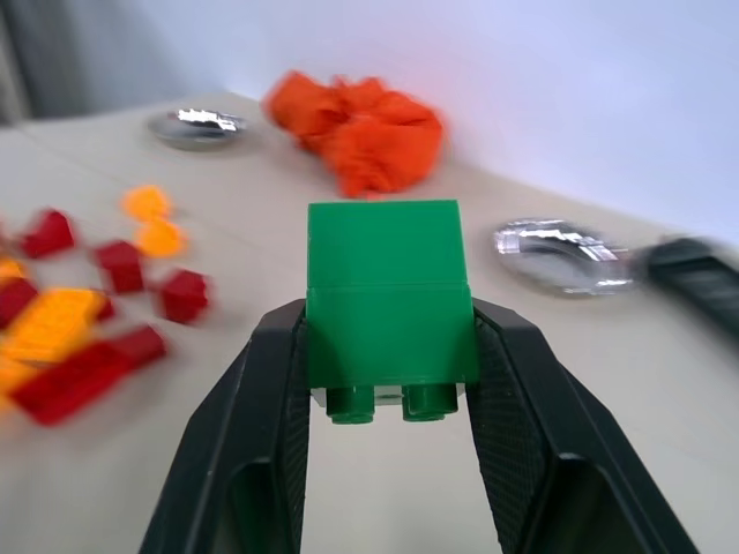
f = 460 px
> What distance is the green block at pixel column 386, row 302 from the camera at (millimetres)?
About 89 mm
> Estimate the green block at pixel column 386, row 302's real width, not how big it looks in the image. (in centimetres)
About 3.2 cm
